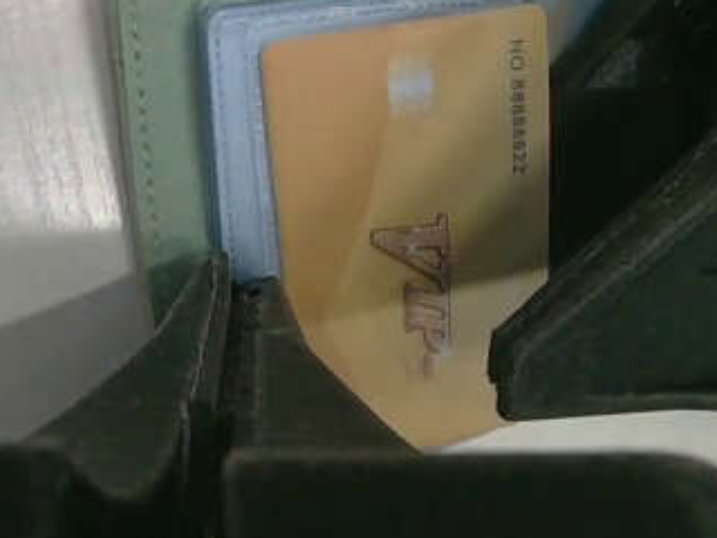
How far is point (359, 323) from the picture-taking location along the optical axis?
0.528 feet

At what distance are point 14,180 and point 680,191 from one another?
0.323ft

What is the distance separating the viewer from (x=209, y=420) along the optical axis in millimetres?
87

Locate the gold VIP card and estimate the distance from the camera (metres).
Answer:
(404, 223), 0.159 metres

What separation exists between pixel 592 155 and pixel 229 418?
109 mm

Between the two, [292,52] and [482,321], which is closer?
[292,52]

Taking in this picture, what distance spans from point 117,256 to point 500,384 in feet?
0.207

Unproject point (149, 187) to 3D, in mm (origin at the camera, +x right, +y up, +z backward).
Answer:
(-34, 13, -138)

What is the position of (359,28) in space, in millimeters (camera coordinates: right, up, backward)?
(0, 40, -145)

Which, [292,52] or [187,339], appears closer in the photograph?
[187,339]

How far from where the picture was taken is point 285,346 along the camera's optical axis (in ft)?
0.353

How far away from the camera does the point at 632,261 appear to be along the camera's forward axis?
12.9 centimetres

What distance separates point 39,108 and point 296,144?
4.2cm

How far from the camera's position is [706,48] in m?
0.170

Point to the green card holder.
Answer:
(160, 122)

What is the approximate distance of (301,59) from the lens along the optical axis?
0.140 metres

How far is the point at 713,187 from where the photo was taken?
128mm

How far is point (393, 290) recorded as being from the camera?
162mm

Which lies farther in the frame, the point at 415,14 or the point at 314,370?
the point at 415,14
